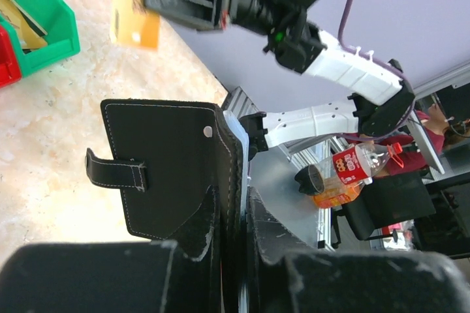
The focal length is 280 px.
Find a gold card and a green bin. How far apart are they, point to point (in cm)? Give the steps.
Gold card: pixel (135, 22), depth: about 30.0 cm
Green bin: pixel (58, 25), depth: about 46.5 cm
Difference across the image: about 20.2 cm
Depth difference = 46.5 - 30.0 = 16.5 cm
Distance = sqrt(difference across the image^2 + depth difference^2) = sqrt(20.2^2 + 16.5^2) = 26.1 cm
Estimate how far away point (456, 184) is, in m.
4.25
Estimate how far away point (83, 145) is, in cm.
46.1
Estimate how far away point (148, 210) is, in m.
0.19
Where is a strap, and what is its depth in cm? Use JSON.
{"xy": [111, 174], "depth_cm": 18.5}
